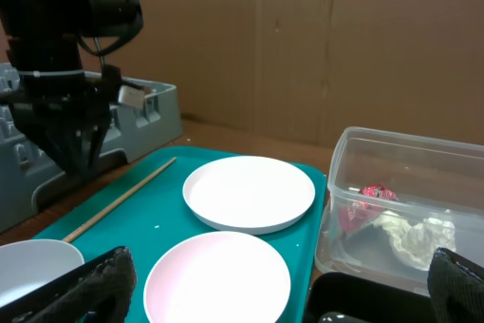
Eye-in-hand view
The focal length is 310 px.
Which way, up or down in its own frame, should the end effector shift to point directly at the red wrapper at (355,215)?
down
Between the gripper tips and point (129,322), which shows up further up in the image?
the gripper tips
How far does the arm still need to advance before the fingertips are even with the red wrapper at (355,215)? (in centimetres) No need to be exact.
~18cm
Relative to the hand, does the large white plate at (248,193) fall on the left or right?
left
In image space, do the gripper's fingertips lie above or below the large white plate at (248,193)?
below
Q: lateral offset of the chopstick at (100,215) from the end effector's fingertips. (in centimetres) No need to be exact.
23cm left
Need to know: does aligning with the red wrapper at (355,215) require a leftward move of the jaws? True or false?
false
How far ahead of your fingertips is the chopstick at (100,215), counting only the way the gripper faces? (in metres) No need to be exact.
~0.25m
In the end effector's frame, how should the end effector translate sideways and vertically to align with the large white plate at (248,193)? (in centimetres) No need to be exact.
5cm left / 17cm down
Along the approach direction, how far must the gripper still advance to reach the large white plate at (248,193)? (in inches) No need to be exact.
~12in
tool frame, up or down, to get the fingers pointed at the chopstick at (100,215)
down
